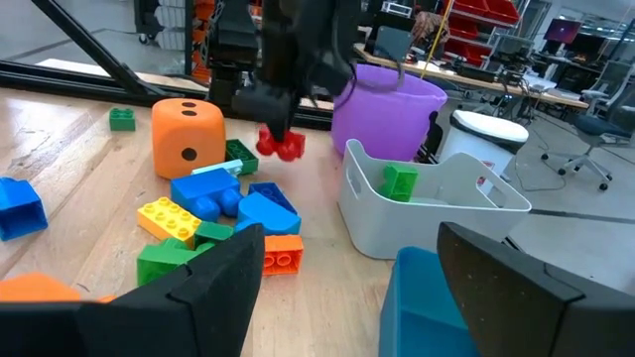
Operator: Checking: how far is pixel (485, 154) from my camera right now? [inches]
Robot: 73.3
Operator: Of pixel (443, 177) and pixel (609, 255), which has the smaller depth?
Robot: pixel (443, 177)
Operator: Tell me if pixel (127, 273) is farther away than pixel (614, 167).
Robot: no
